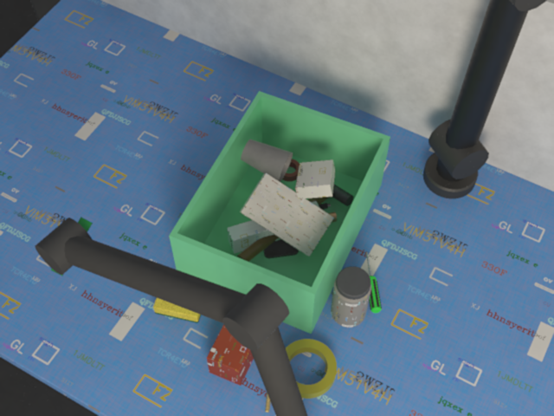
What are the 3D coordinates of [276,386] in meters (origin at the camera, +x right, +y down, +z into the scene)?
(-0.001, 0.248, 1.099)

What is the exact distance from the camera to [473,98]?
152.4cm

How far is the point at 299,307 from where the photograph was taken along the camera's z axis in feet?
4.941

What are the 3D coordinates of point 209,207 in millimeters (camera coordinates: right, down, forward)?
(-139, -1, 1639)

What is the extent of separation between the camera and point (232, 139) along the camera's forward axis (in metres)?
1.633

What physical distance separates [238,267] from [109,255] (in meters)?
0.405

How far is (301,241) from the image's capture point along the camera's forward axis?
1.610 m

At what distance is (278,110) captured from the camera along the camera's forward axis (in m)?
1.711

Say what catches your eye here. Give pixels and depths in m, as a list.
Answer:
- cup (267, 159): 1.596 m

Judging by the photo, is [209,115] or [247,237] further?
[209,115]

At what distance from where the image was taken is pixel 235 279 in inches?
60.24

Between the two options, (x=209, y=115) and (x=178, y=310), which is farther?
(x=209, y=115)

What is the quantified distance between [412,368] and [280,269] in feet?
1.100

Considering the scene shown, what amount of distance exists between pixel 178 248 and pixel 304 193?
0.275 m

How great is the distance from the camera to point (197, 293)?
3.395 ft

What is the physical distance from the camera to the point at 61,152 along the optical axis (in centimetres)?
182.7

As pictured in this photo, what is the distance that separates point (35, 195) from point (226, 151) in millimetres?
464
